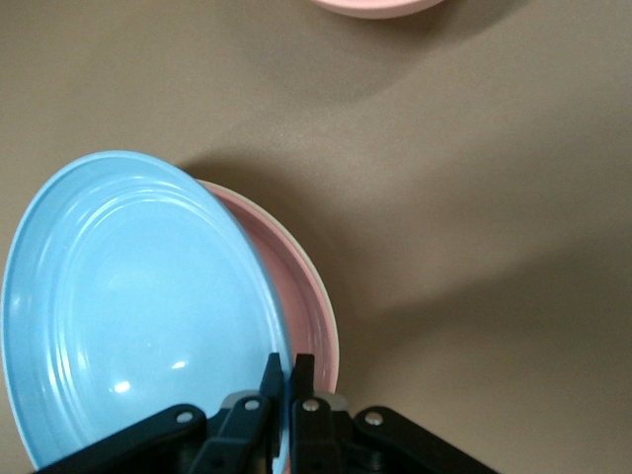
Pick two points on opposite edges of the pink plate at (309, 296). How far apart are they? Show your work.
True size ≈ 11.2 cm
Edges: (242, 195), (337, 375)
Size in the image = sqrt((337 - 242)^2 + (375 - 195)^2) = 204 px
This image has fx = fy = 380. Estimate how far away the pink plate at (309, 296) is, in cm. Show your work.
Distance = focal length * true size / size in the image = 380 * 11.2 / 204 = 20.9 cm
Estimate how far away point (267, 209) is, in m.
0.235
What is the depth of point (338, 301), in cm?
23.3
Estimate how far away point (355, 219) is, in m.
0.223
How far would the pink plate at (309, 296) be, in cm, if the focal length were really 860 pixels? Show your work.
Distance = focal length * true size / size in the image = 860 * 11.2 / 204 = 47.2 cm
